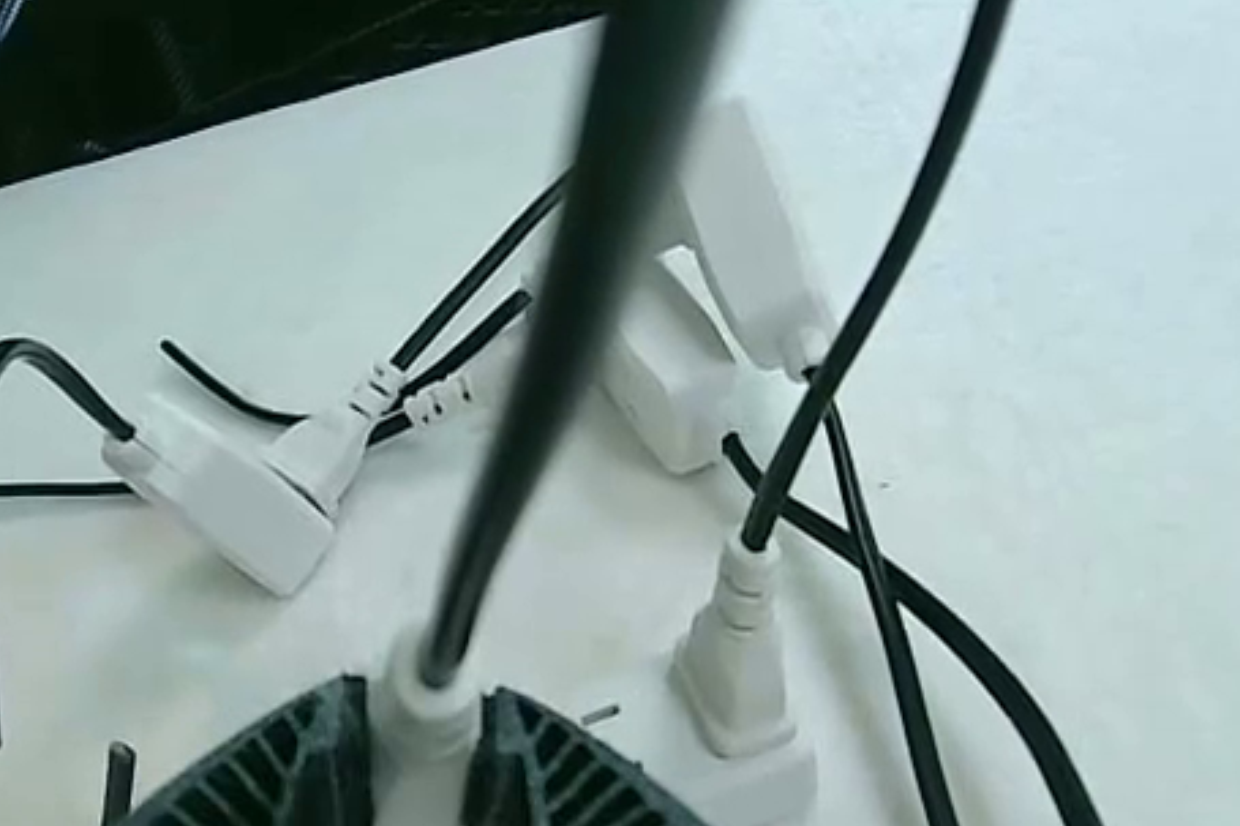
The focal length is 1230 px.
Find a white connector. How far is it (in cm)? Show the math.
Position in the image: (426, 731)
Endpoints: (374, 755), (469, 759)
Span in pixels = sqrt((469 - 374)**2 + (759 - 755)**2) = 95 px
Physical span ~ 1.0 cm
Distance = focal length * physical span / span in pixels = 1230 * 1.0 / 95 = 12.9 cm
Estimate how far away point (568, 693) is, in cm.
24.4
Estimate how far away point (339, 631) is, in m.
0.268
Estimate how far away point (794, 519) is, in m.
0.249
